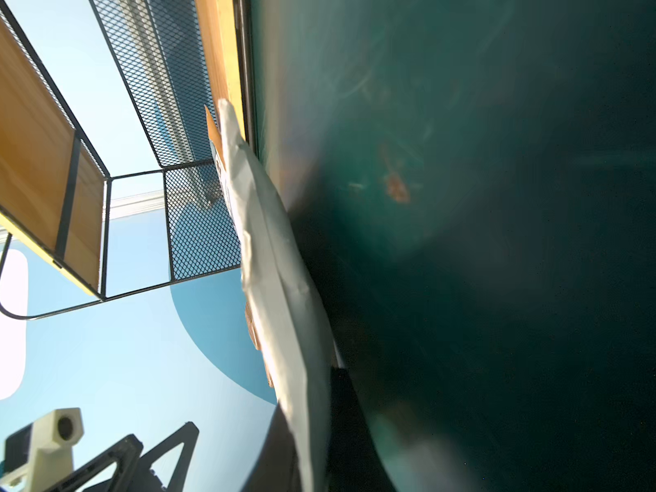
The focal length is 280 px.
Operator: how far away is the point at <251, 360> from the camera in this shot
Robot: 66.4 centimetres
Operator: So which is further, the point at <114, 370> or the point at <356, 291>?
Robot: the point at <114, 370>
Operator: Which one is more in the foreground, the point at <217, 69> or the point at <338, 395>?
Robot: the point at <338, 395>
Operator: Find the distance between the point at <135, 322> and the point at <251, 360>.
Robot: 29.0 centimetres
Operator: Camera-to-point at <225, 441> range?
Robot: 60.9 centimetres
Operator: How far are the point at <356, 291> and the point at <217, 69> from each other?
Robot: 17.7 centimetres
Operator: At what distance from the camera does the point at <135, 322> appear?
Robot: 62.4 centimetres
